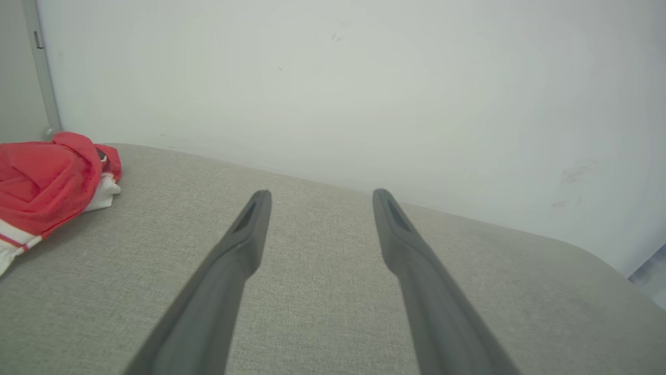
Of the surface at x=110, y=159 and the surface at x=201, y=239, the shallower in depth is the surface at x=201, y=239.
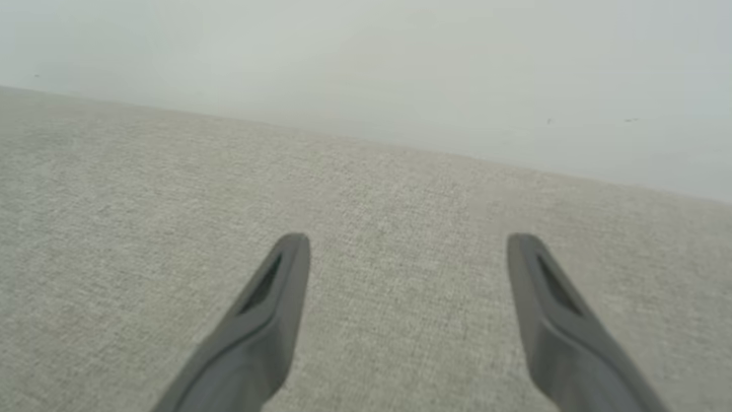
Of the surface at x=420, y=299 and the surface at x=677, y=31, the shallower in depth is the surface at x=420, y=299.
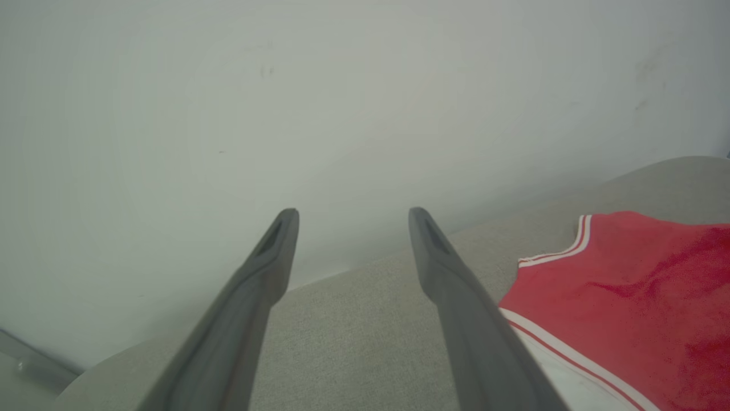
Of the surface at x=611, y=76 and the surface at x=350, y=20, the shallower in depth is the surface at x=350, y=20.
